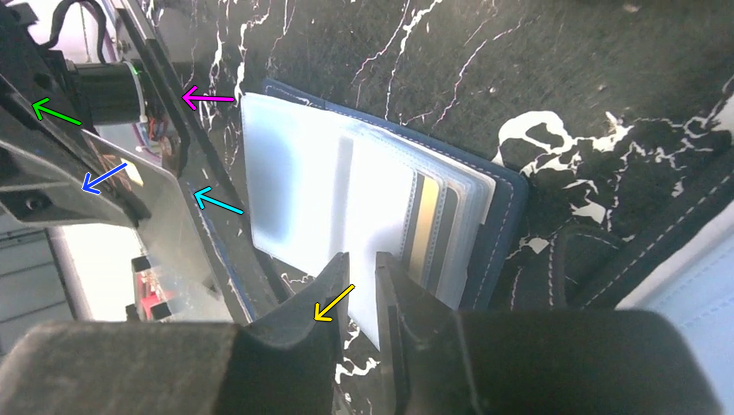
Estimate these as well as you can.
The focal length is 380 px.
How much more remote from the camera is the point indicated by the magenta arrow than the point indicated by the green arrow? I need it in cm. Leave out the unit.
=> 16
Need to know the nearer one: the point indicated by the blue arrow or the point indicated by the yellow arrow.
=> point indicated by the yellow arrow
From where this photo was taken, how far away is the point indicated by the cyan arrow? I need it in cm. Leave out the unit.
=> 39
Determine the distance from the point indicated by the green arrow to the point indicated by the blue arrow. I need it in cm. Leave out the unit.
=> 5
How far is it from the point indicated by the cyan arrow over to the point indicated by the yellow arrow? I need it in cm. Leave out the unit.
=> 35
